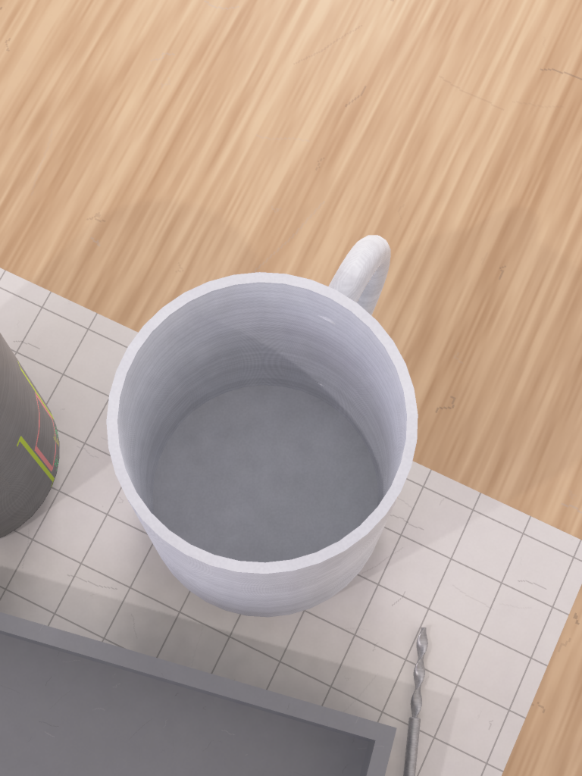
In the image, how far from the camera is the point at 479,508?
0.46m

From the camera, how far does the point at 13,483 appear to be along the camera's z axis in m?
0.41

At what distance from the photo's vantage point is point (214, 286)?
36.6cm

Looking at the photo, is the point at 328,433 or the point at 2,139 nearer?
the point at 328,433

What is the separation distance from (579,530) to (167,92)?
0.748 feet

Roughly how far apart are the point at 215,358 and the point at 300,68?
5.72 inches

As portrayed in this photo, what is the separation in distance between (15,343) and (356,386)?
0.14 metres

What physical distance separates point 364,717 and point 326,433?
0.10 m

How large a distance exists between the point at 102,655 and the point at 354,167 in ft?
0.68

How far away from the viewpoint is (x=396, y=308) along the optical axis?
0.48 m

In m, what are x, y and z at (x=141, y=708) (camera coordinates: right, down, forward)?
(-0.050, 0.108, 0.437)

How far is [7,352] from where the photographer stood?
0.38 m

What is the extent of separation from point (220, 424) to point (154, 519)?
0.388 feet

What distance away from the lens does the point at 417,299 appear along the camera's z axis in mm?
482

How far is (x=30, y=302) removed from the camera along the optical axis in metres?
0.48

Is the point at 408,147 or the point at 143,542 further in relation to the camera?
the point at 408,147

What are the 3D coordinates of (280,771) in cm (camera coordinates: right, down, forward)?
(-0.4, 12.8, 43.1)

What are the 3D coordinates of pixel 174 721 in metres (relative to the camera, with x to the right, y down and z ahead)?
(-0.039, 0.112, 0.436)

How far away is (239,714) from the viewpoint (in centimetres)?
43.6

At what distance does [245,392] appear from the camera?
46.6 cm

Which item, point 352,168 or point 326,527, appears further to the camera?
point 352,168
